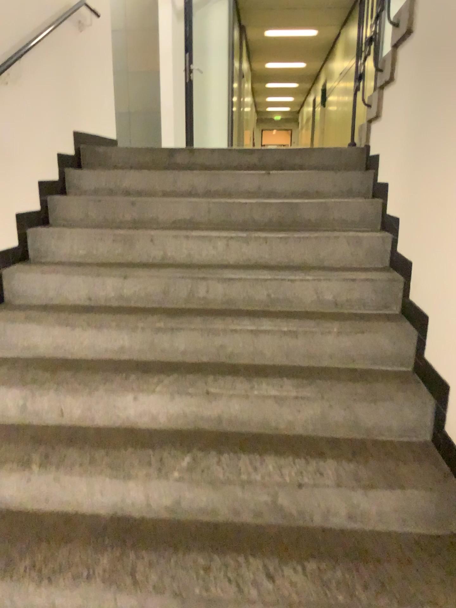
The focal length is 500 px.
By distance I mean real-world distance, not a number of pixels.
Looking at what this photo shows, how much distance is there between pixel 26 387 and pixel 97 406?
11.8 inches

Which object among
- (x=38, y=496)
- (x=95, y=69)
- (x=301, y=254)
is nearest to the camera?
(x=38, y=496)

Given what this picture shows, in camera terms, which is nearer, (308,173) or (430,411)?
(430,411)

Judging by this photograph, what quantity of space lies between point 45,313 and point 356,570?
5.69 feet

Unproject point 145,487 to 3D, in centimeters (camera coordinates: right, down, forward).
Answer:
(-27, 63, 166)

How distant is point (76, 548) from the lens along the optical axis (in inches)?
60.4

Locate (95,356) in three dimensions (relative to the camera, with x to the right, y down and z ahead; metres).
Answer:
(-0.55, 0.25, 2.11)

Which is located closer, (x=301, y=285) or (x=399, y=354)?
(x=399, y=354)

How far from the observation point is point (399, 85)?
2.42 metres

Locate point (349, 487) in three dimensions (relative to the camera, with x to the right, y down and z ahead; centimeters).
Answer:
(39, 61, 161)

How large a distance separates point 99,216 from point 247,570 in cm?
212

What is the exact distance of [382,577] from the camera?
1430mm

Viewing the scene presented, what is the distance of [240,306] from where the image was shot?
2.36 meters

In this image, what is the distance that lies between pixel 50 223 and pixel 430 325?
213 centimetres

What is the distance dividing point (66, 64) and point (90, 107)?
20.1 inches

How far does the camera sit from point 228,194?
303 cm

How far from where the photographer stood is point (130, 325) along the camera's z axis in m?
2.29

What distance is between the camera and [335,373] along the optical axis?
2078mm

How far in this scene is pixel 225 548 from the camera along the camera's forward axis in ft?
5.05

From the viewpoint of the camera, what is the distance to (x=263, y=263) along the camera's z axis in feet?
8.63

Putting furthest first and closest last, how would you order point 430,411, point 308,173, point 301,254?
point 308,173 > point 301,254 > point 430,411

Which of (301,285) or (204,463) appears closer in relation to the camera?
(204,463)

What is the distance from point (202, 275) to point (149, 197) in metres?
0.73
